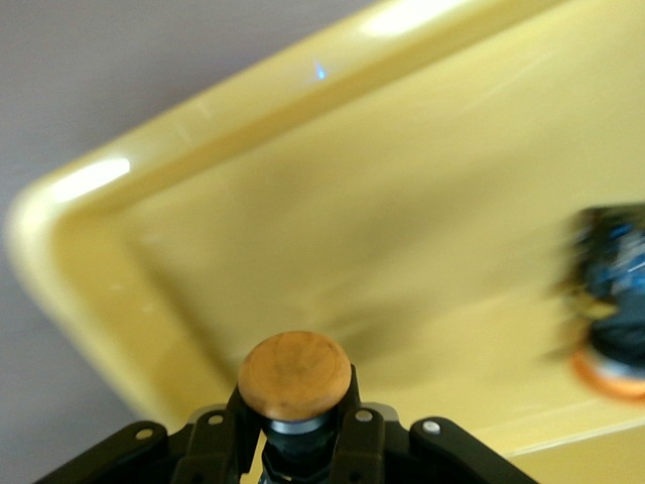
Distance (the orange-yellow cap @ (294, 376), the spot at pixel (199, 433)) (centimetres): 3.2
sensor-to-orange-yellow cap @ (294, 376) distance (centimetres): 12.4
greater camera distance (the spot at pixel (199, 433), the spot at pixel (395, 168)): spot at pixel (395, 168)
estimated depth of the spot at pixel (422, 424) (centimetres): 11.1
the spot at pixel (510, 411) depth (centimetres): 21.1
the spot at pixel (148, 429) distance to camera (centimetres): 11.0
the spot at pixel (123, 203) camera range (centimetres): 15.7
